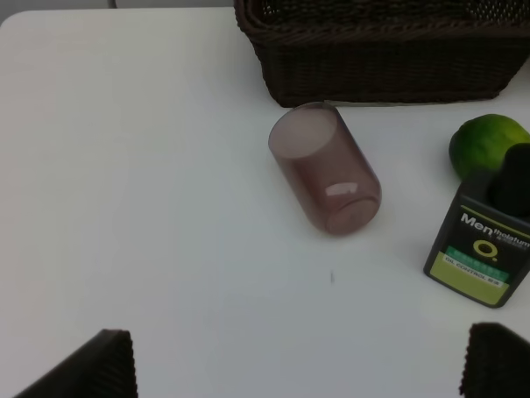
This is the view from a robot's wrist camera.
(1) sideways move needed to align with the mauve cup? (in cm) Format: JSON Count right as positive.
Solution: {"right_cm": 2.9}
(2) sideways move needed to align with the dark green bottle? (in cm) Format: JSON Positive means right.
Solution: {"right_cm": 13.0}
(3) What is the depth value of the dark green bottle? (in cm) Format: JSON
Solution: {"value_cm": 33.9}
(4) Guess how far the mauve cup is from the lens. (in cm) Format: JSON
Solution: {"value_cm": 40.8}
